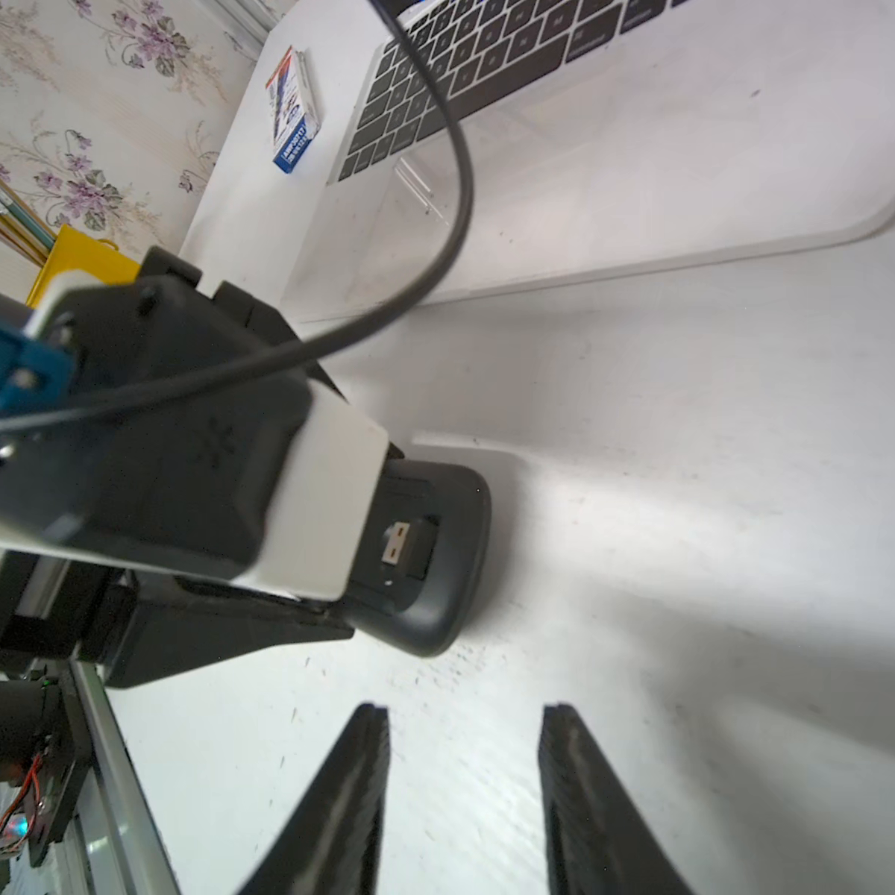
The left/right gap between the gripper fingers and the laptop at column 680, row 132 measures 6.7 cm to the right.
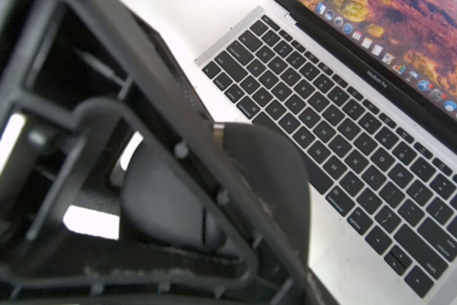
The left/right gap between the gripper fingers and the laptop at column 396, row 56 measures 17.8 cm to the right.
